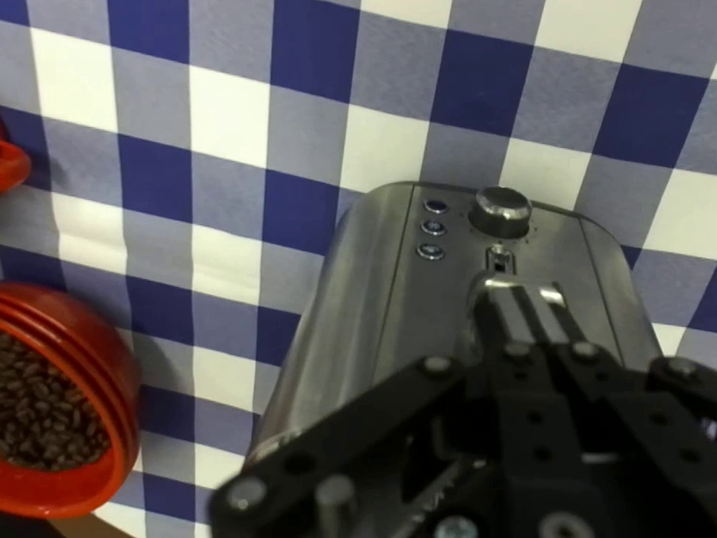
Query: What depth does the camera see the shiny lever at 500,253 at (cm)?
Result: 22.7 cm
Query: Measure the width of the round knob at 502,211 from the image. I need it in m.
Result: 0.024 m
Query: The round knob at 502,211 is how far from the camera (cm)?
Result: 23.4 cm
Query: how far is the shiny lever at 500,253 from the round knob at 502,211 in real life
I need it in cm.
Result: 1.9 cm
